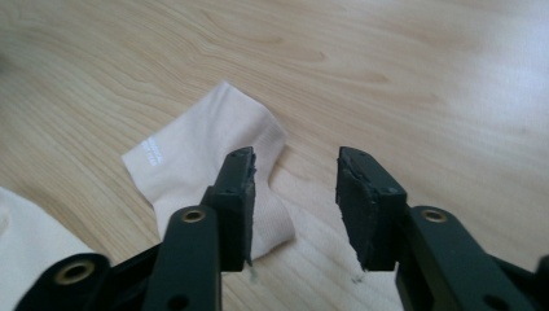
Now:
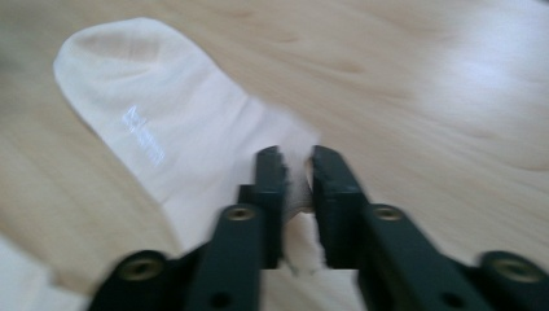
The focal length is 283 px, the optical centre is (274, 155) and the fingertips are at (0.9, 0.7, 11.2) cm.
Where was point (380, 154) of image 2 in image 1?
[413, 155]
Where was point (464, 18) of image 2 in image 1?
[486, 27]
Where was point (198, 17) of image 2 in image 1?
[234, 46]
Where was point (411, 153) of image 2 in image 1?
[445, 152]
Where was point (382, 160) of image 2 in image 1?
[416, 160]
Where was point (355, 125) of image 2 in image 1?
[385, 128]
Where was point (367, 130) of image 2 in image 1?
[398, 133]
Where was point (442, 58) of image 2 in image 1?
[468, 64]
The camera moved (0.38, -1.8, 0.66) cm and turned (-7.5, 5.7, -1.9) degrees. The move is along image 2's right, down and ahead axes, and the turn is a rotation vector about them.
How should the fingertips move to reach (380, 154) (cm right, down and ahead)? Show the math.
Match in image 1: (413, 155)
Lens distortion: small
Corrected for the turn = (413, 155) rotated by (7.5, -5.7, 1.9) degrees = (381, 123)
Shift in y = 123 - 154 = -31 px
Pixels from centre = 123 - 155 = -32 px
Depth = (focal length * move down - pixels from centre * move ahead) / shift = (283 * (-1.8) - (-32) * 0.66) / (-31) = (-509.4 - (-21.12)) / (-31) = -488.28 / (-31) = 15.8 cm
Right of the camera = (x - centre x) * depth / focal length = (380 - 274) * 15.8 / 283 = 5.9 cm
Down from the camera = (y - centre y) * depth / focal length = (154 - 155) * 15.8 / 283 = -0.1 cm
From the fingertips = (right, down, depth) - fingertips = (5.9, -0.1, 15.8) - (0.9, 0.7, 11.2) = (5.0, -0.8, 4.6) cm
Would the fingertips close on that exact spot? no
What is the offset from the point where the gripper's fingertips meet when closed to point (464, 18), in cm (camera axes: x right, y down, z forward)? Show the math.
Match in image 1: (486, 27)
Lens distortion: small
Corrected for the turn = (486, 27) rotated by (7.5, -5.7, 1.9) degrees = (462, -3)
Shift in y = -3 - 18 = -21 px
Pixels from centre = -3 - 155 = -158 px
Depth = (focal length * move down - pixels from centre * move ahead) / shift = (283 * (-1.8) - (-158) * 0.66) / (-21) = (-509.4 - (-104.28)) / (-21) = -405.12 / (-21) = 19.3 cm
Right of the camera ~ 13.1 cm
Down from the camera ~ -9.4 cm
From the fingertips = (right, down, depth) - fingertips = (13.1, -9.4, 19.3) - (0.9, 0.7, 11.2) = (12.2, -10.1, 8.1) cm
Would the fingertips close on that exact spot? no
